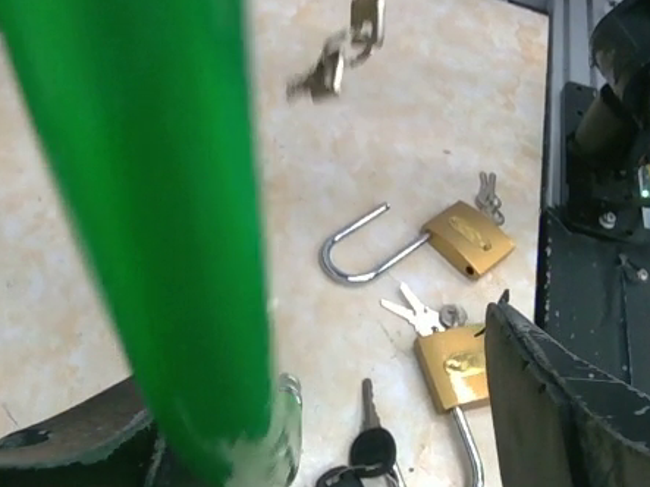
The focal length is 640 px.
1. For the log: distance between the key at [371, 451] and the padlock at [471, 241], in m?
About 0.175 metres.
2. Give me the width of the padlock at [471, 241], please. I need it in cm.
Just about 5.6 centimetres.
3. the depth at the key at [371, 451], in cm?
The key at [371, 451] sits about 35.5 centimetres away.
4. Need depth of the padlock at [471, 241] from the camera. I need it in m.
Around 0.463 metres.
